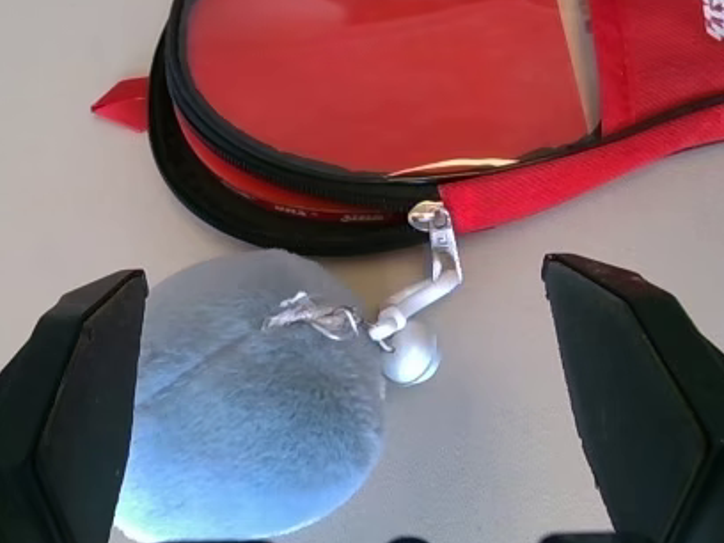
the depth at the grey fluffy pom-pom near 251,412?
The grey fluffy pom-pom near 251,412 sits about 16.9 cm away.
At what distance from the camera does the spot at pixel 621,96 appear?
Estimated at 24.3 cm.
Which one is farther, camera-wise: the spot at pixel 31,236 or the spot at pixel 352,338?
I'd go with the spot at pixel 31,236.
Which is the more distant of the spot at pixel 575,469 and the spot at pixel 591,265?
The spot at pixel 575,469 sits farther back.
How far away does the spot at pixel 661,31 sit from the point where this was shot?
25.1 cm, roughly.
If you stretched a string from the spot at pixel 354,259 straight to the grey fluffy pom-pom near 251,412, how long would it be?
8.3 cm or so.
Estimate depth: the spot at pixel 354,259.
It's roughly 23.8 cm from the lens.
